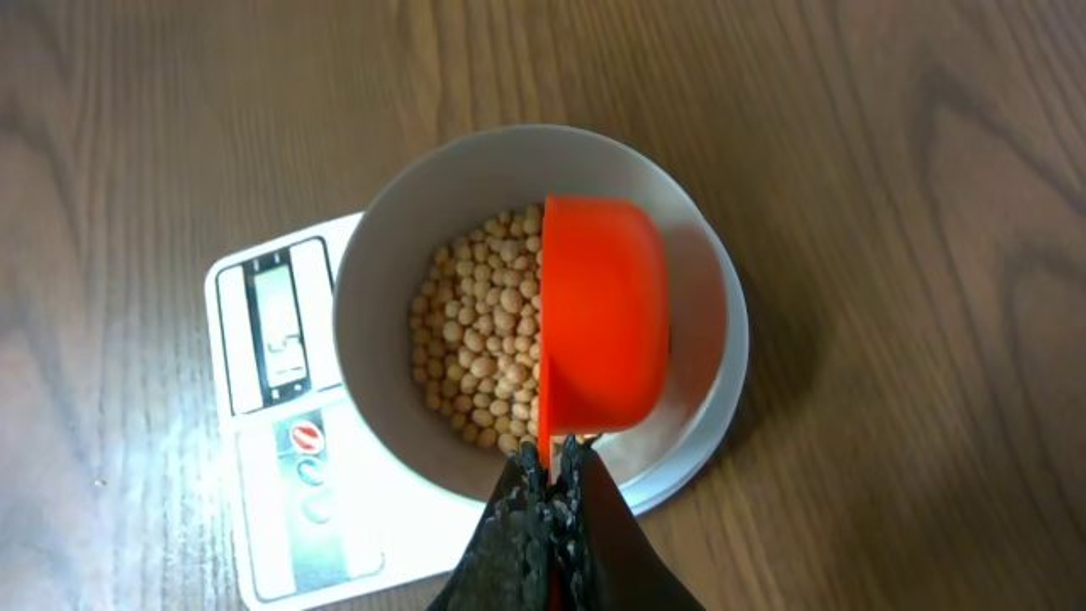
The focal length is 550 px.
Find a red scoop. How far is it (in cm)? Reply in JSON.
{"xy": [604, 314], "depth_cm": 12.1}
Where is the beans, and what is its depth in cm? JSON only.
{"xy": [484, 347], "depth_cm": 19.6}
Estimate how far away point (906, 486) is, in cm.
22.4
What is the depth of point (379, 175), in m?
0.272
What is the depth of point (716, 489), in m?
0.227
